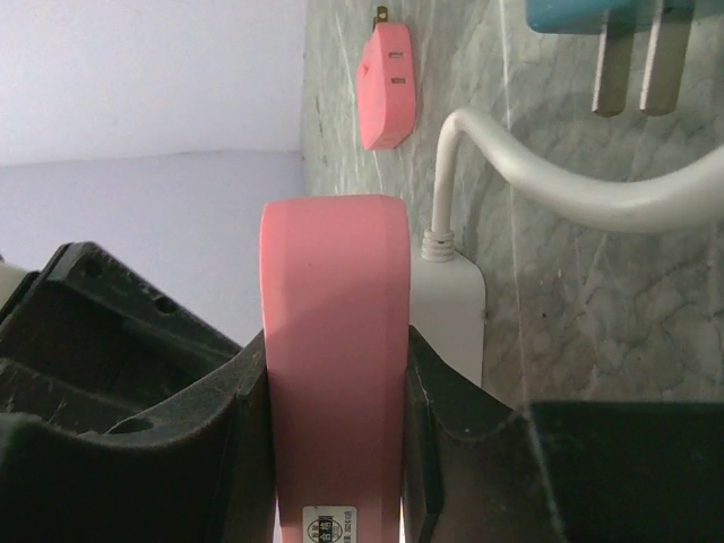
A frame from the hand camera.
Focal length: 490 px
sensor-to-spot at pixel (112, 172) distance (mm): 875
distance from camera to the spot at pixel (192, 291) (mm): 828
distance from the spot at pixel (112, 172) to the spot at pixel (322, 436) (mm): 908
the spot at pixel (233, 89) depth from viewpoint (mm): 764
the spot at pixel (322, 436) camera depth (mm): 107
the spot at pixel (497, 225) z distance from camera (mm): 175
